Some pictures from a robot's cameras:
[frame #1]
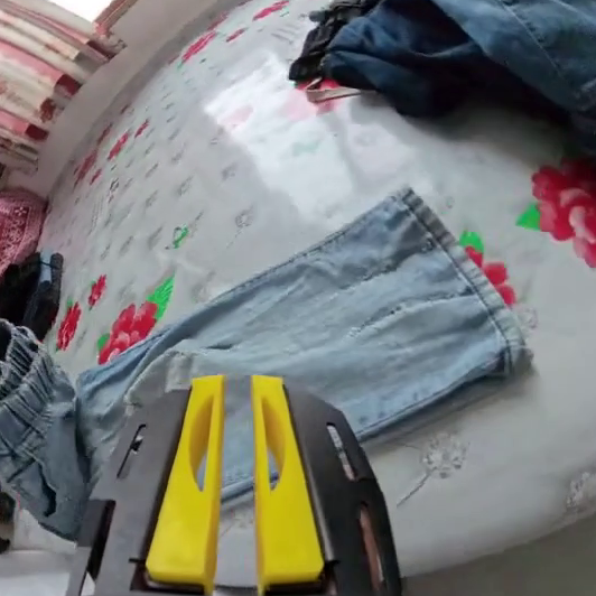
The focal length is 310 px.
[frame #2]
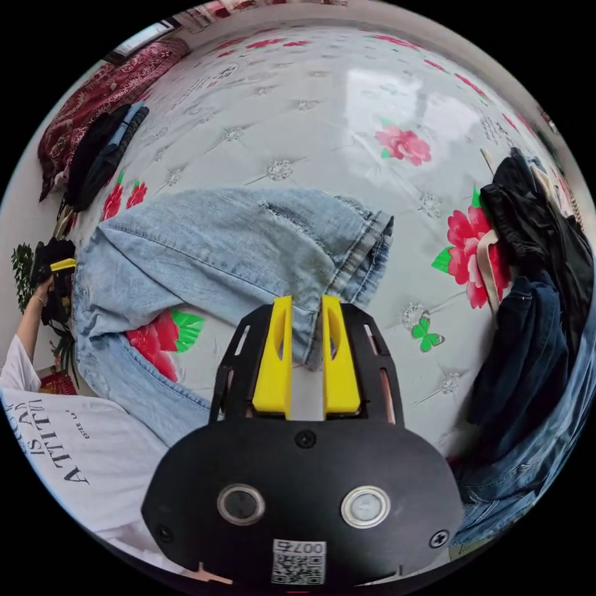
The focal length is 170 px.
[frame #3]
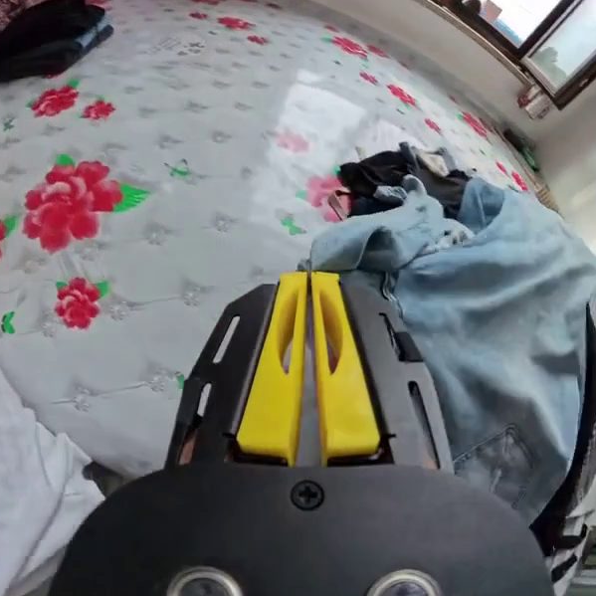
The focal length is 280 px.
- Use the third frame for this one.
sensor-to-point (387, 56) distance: 126.1 centimetres
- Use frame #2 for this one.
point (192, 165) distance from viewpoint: 21.8 centimetres
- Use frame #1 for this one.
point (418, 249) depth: 32.2 centimetres
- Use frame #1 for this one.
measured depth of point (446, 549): 18.4 centimetres
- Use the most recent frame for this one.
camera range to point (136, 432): 37.8 centimetres
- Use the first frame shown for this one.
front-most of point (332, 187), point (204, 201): Point (332, 187)
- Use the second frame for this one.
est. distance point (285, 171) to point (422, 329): 27.2 centimetres
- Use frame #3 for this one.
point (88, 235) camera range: 43.9 centimetres
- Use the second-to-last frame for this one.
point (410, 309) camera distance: 18.6 centimetres
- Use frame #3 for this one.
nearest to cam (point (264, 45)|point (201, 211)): Point (201, 211)
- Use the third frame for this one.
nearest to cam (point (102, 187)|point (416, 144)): Point (102, 187)
